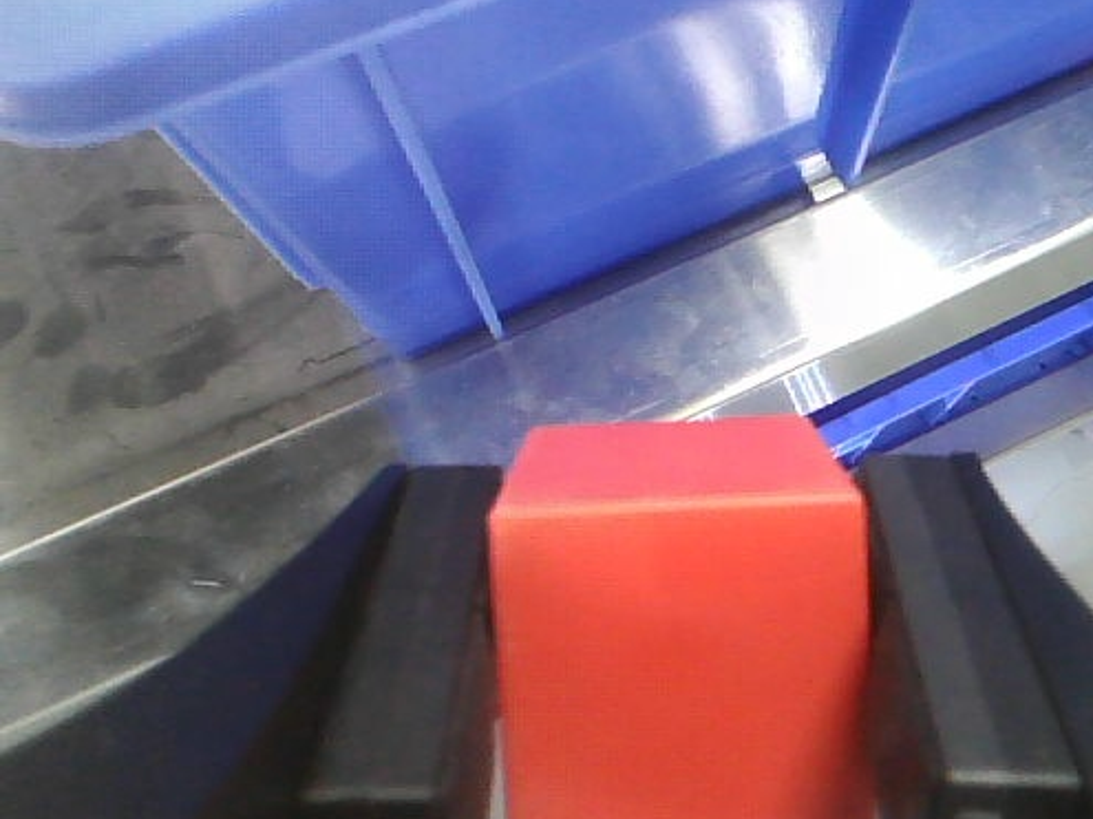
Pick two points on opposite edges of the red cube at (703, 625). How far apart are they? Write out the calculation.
Actual size ≈ 3.4 cm
Opposite edges: (495, 625), (871, 625)
Size in the image = 871 - 495 = 376 px
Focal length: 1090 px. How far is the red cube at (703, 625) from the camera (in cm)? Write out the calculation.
Depth = focal length × actual size / size in the image = 1090 × 3.4 / 376 = 9.9 cm
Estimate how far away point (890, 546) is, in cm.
9.6
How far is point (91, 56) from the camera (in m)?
0.125
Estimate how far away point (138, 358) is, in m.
0.282
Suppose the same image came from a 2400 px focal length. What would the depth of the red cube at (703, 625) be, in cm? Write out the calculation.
Depth = focal length × actual size / size in the image = 2400 × 3.4 / 376 = 21.7 cm
